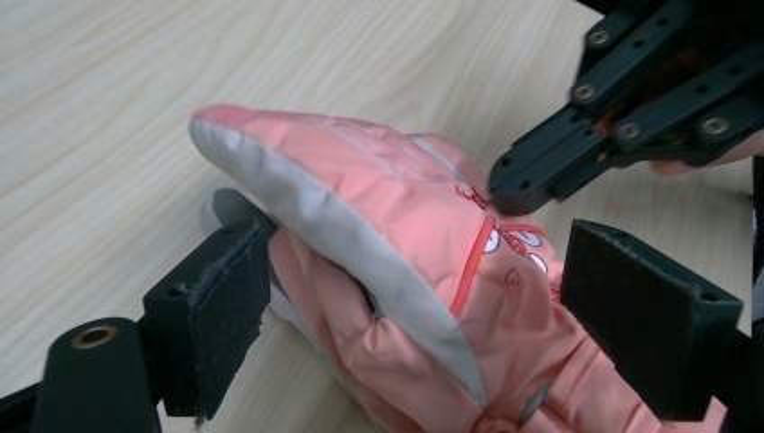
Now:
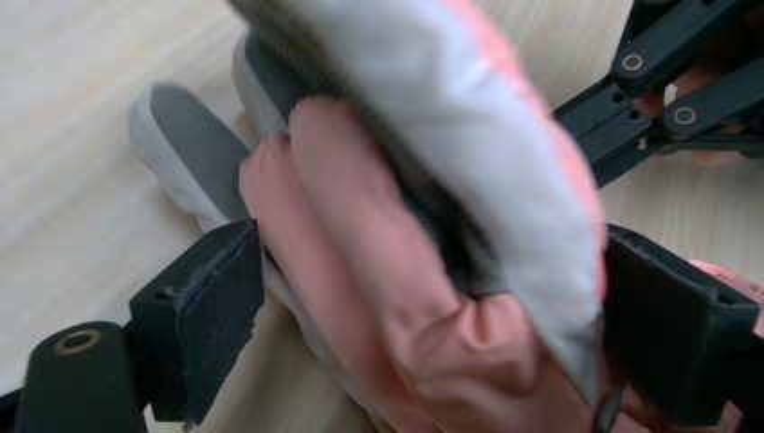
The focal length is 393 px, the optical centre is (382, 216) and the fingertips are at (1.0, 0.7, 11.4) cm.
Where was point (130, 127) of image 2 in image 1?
[201, 220]
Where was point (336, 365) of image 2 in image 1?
[329, 364]
